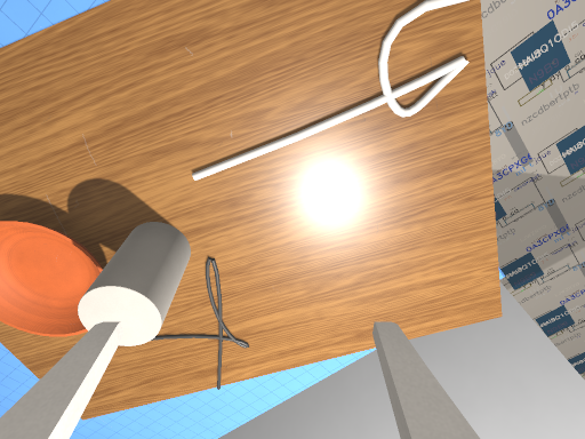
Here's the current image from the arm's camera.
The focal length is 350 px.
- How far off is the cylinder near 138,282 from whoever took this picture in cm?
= 22.5
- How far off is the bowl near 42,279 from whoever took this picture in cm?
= 31.0
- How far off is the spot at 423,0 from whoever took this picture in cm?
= 21.8
